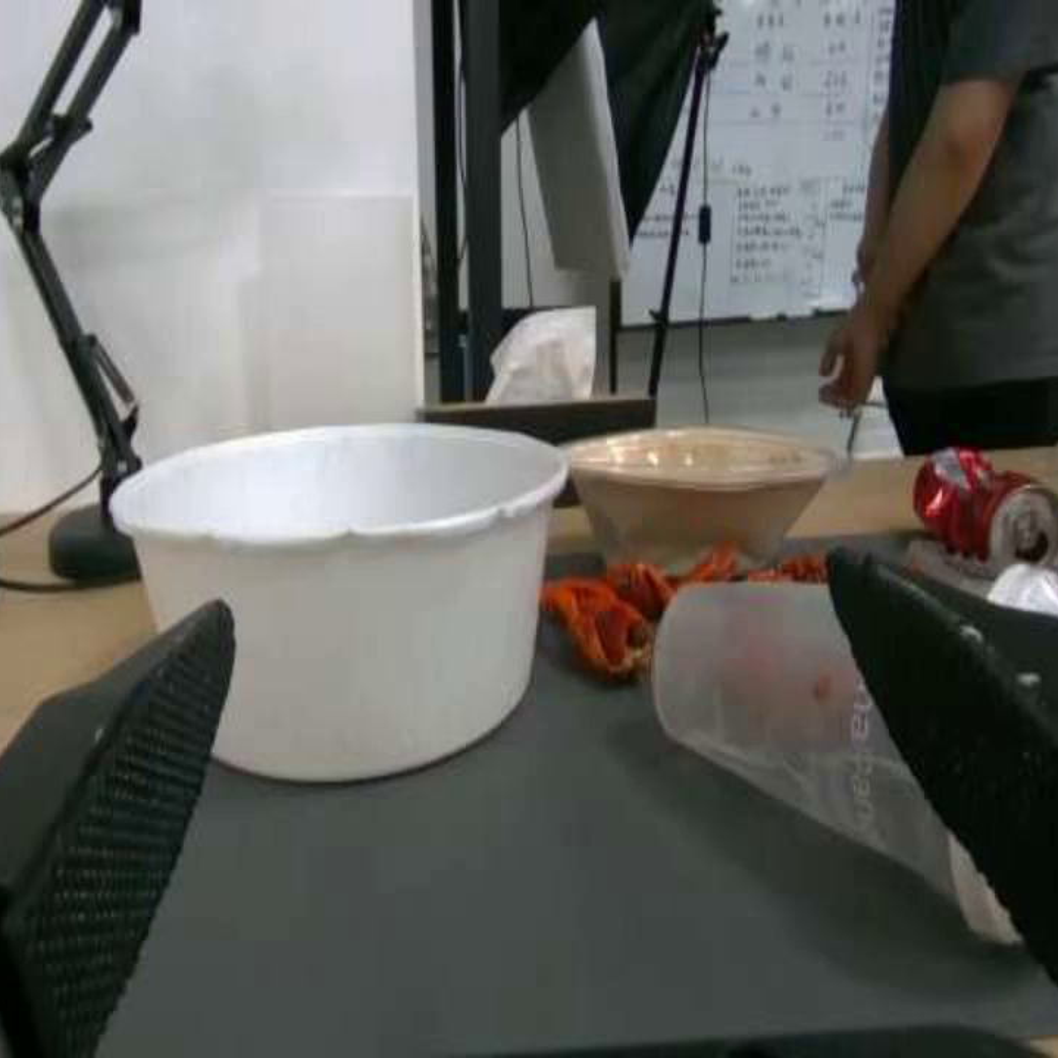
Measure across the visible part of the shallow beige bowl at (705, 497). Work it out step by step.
Real size ~ 14.9 cm
Endpoints: (586, 506), (816, 490)
Size in pixels = sqrt((816 - 586)**2 + (506 - 490)**2) = 231 px
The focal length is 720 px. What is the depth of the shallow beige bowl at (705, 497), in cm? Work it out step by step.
Depth = focal length * real size / size in pixels = 720 * 14.9 / 231 = 46.4 cm
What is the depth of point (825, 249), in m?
2.377
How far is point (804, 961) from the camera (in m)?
0.226
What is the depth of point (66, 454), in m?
0.737
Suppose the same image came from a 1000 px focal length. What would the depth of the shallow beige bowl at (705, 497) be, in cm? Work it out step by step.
Depth = focal length * real size / size in pixels = 1000 * 14.9 / 231 = 64.5 cm
